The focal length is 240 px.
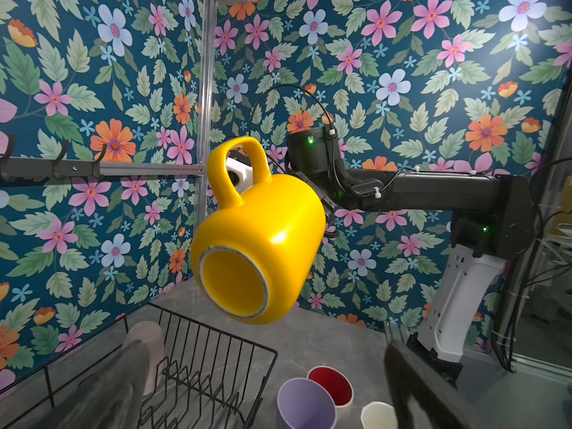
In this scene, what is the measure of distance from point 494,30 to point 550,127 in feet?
0.86

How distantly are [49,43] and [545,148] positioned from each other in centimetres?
111.9

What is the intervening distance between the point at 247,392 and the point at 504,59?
3.134 ft

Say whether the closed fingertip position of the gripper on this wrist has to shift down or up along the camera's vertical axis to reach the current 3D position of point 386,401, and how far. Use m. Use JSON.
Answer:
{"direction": "down", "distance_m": 0.325}

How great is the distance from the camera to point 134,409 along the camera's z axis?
8.0cm

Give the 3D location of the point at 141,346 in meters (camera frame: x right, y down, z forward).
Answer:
(-0.055, 0.047, 0.086)

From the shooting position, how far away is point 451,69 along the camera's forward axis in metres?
0.68

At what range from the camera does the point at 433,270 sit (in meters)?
0.76

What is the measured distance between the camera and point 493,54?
649 millimetres

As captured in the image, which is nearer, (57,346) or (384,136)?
(57,346)

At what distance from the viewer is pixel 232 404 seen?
0.47m

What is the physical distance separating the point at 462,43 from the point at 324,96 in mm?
357

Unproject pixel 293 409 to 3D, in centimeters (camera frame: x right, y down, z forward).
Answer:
(1.1, 29.6, 38.7)

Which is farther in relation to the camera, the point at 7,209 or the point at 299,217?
the point at 7,209

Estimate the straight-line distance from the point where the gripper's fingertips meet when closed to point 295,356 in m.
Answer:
0.59

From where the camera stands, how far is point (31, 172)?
39.3 centimetres

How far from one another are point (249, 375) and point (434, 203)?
19.58 inches

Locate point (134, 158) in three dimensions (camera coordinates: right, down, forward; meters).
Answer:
(-0.417, -0.143, 0.629)

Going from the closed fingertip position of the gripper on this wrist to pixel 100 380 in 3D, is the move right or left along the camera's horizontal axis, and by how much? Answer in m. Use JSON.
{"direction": "left", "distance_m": 0.048}

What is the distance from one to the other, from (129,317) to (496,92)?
44.48 inches

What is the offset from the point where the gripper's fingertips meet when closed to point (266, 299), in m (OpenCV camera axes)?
(-0.004, -0.006, 0.045)

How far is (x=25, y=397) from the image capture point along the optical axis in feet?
1.32

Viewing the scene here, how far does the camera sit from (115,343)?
1.824 feet

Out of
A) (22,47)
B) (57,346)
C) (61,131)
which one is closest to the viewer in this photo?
(22,47)

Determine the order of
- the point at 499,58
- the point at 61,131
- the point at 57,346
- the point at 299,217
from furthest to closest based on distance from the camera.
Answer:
the point at 499,58 → the point at 57,346 → the point at 61,131 → the point at 299,217

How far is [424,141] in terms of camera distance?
28.20 inches

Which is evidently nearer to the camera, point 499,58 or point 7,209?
point 7,209
